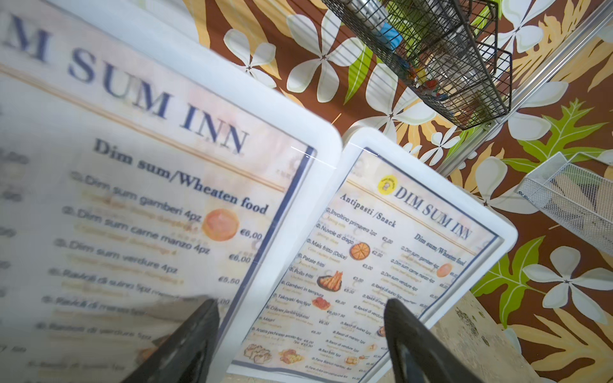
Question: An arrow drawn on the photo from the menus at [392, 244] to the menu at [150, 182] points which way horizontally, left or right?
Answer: left

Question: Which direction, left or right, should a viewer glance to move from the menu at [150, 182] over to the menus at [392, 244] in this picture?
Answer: right

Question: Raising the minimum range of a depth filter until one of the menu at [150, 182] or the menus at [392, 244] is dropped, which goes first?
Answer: the menu

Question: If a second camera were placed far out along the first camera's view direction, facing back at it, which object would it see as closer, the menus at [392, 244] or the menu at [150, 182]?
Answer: the menus

